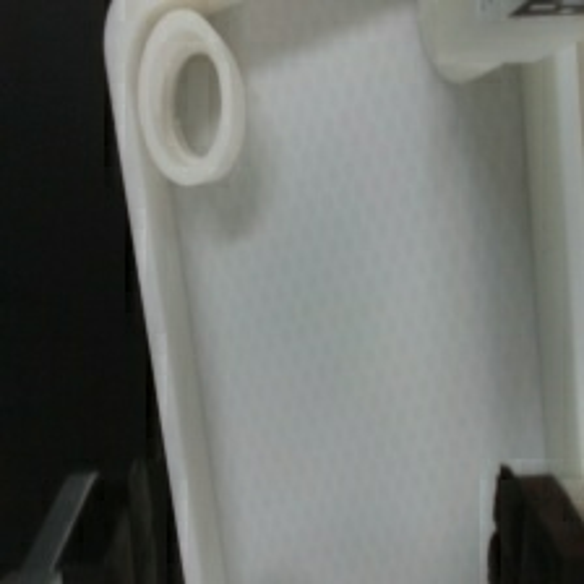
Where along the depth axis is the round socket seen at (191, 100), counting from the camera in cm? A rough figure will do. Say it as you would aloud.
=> Sixteen centimetres.
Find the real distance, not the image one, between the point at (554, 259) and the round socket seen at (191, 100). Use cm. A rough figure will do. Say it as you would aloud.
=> Fourteen centimetres.
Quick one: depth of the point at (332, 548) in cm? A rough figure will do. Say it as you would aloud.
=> Eighteen centimetres.
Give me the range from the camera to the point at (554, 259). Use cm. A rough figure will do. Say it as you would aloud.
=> Fifteen centimetres.
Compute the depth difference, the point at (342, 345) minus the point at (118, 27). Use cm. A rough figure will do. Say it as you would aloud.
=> Three centimetres.
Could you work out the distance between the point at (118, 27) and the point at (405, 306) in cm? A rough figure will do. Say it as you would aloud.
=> Twelve centimetres.
